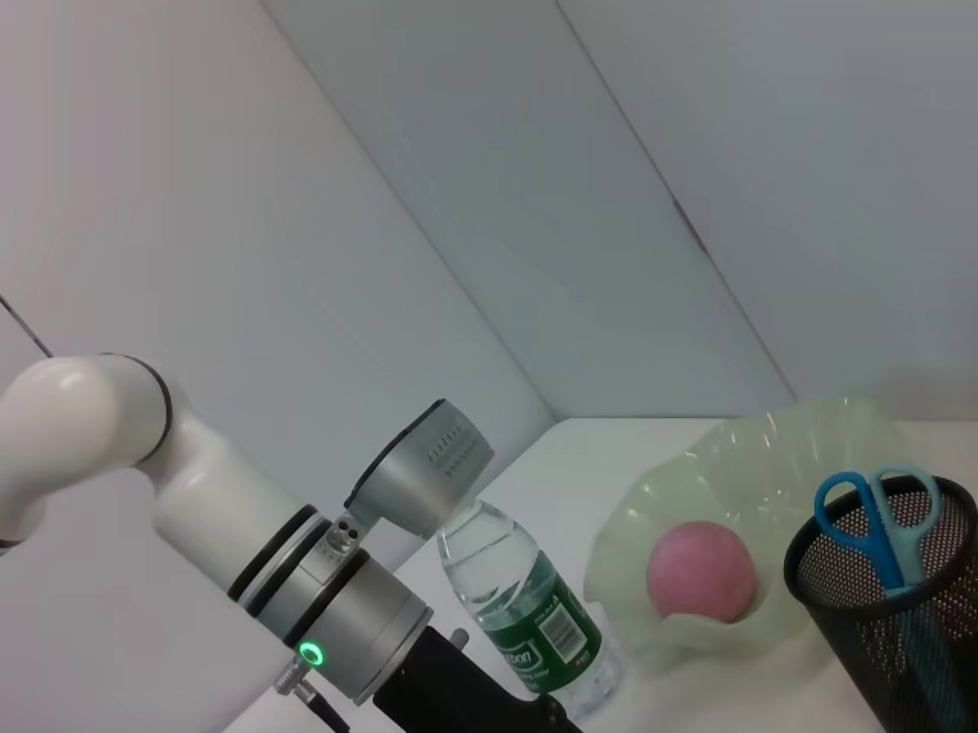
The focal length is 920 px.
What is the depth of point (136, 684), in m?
0.873
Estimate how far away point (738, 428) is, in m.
0.665
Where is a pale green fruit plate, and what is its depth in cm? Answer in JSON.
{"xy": [673, 489], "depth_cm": 66.2}
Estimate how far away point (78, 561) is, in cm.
85.6
